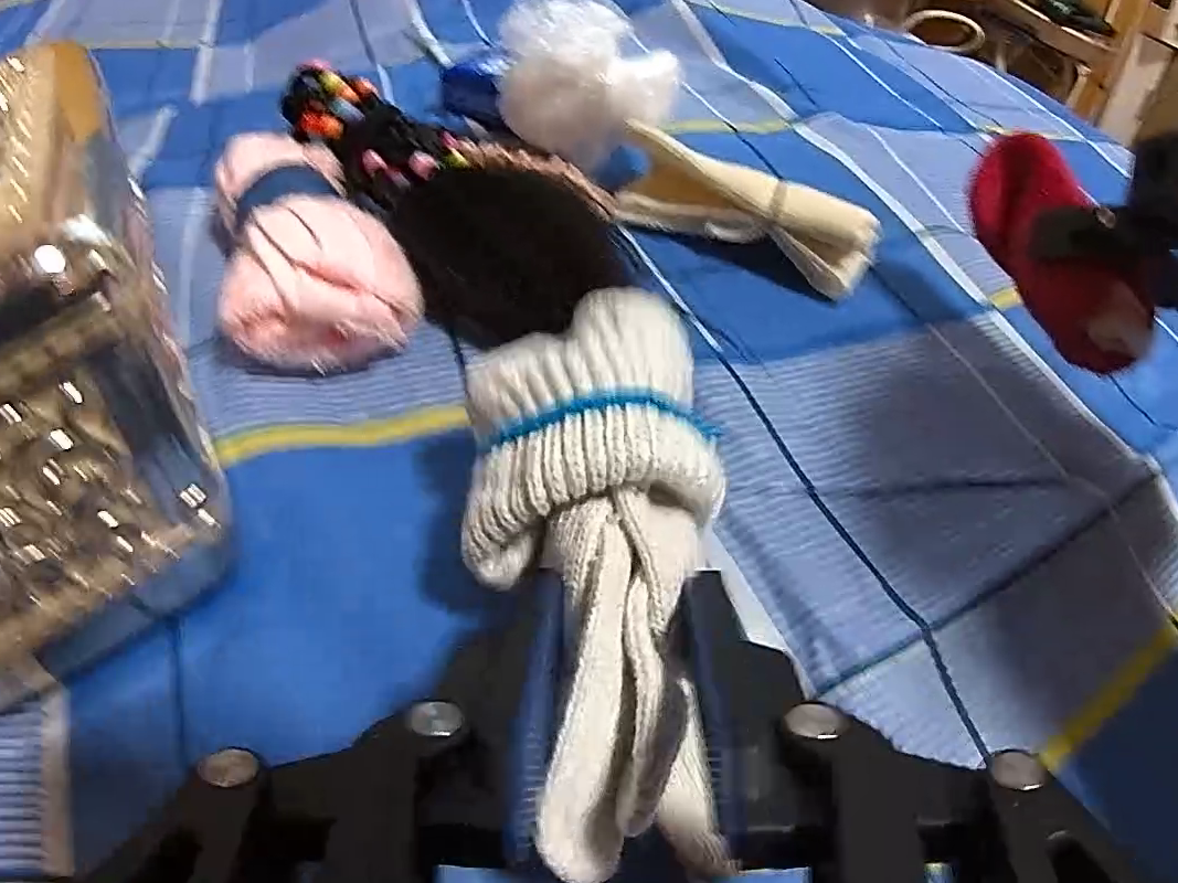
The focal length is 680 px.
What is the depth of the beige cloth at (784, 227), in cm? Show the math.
Actual span ~ 9.5 cm
Opposite edges: (642, 176), (871, 259)
Apparent span = sqrt((871 - 642)**2 + (259 - 176)**2) = 244 px
Distance from the camera = focal length * actual span / apparent span = 680 * 9.5 / 244 = 26.5 cm
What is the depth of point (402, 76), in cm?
34.1
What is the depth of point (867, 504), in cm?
18.2
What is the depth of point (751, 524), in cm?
17.4
